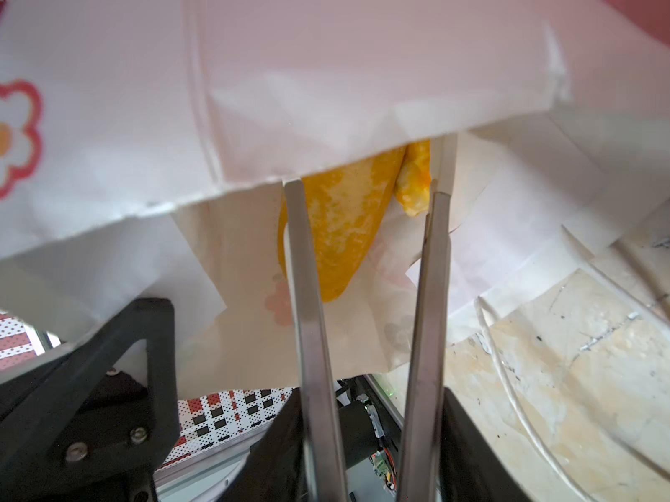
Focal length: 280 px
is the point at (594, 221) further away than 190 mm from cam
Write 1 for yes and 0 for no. 0
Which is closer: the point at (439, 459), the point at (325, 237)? point at (439, 459)
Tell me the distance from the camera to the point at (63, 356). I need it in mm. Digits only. 122
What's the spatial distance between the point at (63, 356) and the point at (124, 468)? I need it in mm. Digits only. 59
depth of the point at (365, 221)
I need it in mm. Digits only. 153
